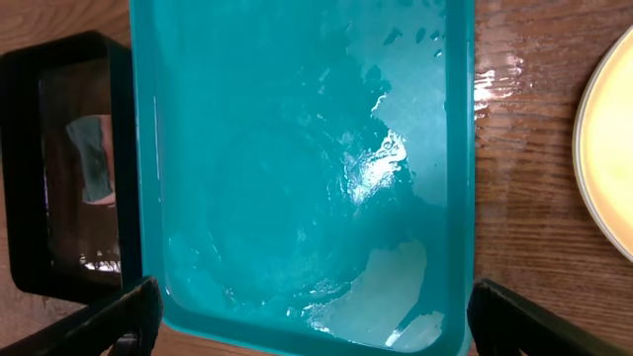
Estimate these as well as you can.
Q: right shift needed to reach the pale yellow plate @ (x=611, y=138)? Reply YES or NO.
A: YES
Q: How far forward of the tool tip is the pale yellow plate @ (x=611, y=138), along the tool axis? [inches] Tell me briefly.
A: Still 4.3 inches.
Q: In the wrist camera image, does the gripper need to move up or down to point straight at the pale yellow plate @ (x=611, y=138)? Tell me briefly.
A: Go up.
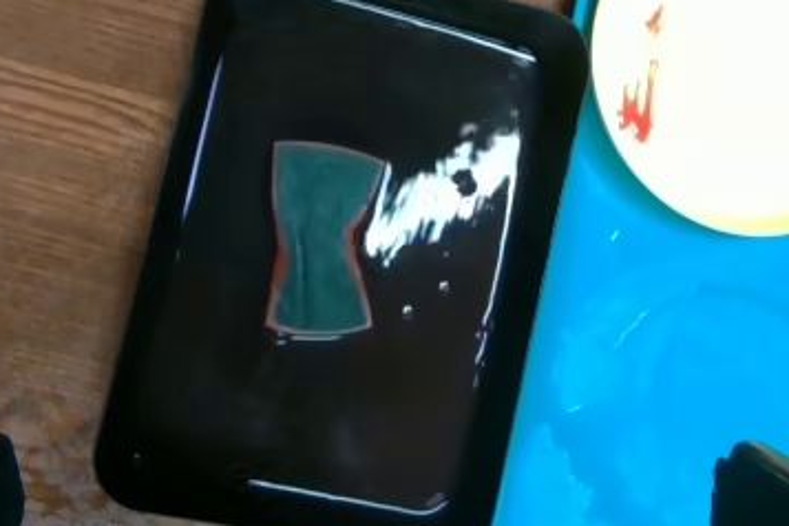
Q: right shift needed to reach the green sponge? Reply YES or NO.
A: NO
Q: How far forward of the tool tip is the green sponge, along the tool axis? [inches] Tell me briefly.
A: Still 10.1 inches.
